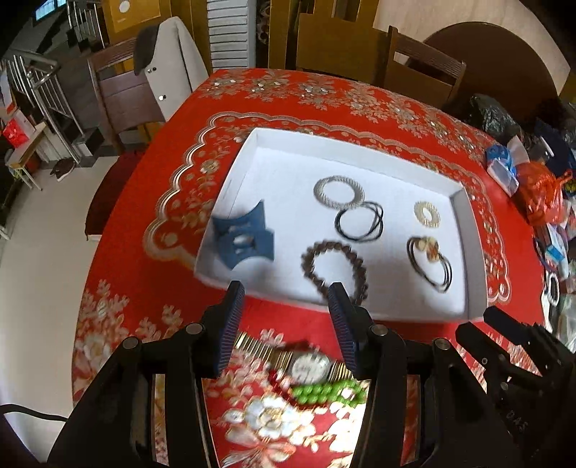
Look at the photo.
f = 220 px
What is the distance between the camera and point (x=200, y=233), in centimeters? Close to 23 cm.
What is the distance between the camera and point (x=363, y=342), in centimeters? Close to 7 cm.
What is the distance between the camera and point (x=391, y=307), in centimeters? Close to 21 cm.
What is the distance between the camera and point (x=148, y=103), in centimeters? Close to 61 cm.
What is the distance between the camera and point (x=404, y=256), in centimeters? Close to 23 cm.
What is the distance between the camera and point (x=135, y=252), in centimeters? Close to 22 cm.
